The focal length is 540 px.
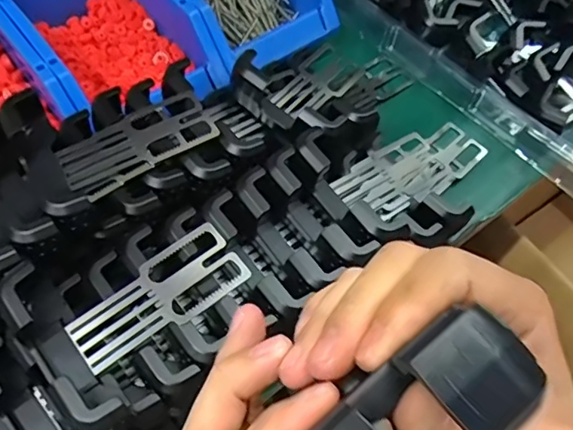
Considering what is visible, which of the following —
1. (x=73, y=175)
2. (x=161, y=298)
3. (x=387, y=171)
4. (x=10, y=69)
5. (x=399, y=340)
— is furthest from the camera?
(x=10, y=69)

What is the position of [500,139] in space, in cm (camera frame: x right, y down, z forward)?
(18.8, -6.6, 47.2)

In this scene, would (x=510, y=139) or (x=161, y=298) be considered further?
(x=510, y=139)

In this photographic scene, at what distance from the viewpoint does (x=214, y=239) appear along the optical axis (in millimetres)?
316

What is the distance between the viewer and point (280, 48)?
491mm

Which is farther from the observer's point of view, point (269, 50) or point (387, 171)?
point (269, 50)

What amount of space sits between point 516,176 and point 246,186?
252mm

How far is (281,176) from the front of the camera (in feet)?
1.119

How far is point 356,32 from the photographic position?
1.739ft

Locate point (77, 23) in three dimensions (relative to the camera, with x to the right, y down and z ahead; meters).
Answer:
(-0.196, -0.179, 0.505)

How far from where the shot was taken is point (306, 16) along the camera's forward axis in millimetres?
488

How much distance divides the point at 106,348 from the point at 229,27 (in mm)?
320

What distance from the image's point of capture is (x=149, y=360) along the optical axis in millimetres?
284

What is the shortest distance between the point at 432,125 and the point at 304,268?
0.249 meters

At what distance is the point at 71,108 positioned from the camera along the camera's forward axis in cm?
39.3

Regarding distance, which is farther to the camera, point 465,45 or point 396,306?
point 465,45

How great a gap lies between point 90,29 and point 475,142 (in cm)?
36.9

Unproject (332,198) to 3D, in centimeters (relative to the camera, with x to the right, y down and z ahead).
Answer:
(3.1, -1.1, 36.3)

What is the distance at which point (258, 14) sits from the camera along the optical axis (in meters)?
0.501

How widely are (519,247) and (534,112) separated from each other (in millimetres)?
209

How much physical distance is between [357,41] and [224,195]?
27.7 centimetres

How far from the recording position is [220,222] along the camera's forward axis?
323mm

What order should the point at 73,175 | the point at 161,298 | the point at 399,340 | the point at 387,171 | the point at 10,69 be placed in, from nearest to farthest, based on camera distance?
the point at 399,340 → the point at 161,298 → the point at 73,175 → the point at 387,171 → the point at 10,69
